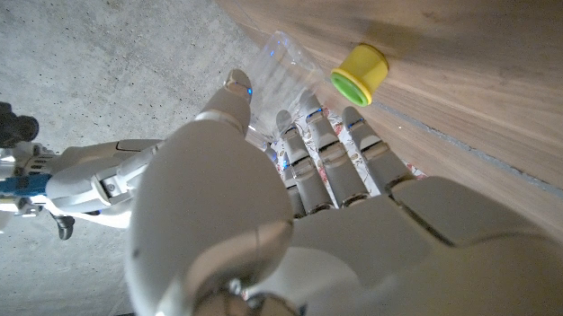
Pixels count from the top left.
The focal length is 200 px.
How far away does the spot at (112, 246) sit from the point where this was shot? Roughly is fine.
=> 89 centimeters.
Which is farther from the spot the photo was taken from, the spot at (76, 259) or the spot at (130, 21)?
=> The spot at (76, 259).
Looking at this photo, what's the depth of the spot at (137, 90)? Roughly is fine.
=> 63 centimeters.
